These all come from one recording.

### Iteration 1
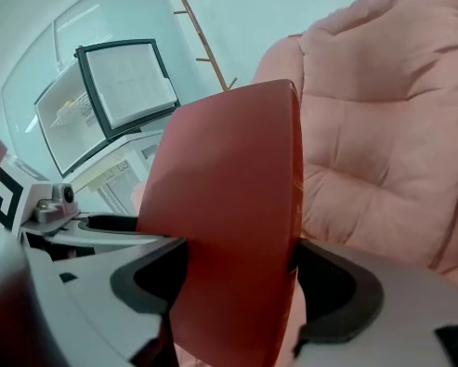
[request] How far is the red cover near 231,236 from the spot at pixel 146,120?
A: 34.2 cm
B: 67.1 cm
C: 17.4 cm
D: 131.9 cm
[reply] B
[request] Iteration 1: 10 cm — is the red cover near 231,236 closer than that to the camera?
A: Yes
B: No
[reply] A
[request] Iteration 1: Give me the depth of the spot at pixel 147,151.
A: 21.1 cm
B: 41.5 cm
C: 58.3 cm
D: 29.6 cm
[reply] C

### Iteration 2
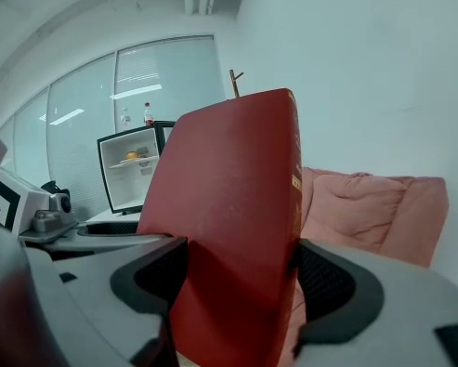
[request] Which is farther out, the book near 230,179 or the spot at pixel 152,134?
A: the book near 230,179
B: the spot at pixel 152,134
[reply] B
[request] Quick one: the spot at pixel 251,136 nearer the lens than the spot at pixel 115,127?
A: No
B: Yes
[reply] B
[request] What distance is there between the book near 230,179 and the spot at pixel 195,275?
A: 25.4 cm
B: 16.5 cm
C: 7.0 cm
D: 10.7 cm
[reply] C
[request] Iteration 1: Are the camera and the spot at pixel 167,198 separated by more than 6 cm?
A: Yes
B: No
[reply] A
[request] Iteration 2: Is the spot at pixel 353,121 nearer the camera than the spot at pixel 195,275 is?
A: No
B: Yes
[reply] A
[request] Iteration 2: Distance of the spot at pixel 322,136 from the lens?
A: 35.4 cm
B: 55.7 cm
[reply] B
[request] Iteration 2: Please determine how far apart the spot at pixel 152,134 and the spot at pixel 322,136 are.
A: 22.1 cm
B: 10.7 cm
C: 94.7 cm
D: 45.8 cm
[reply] C
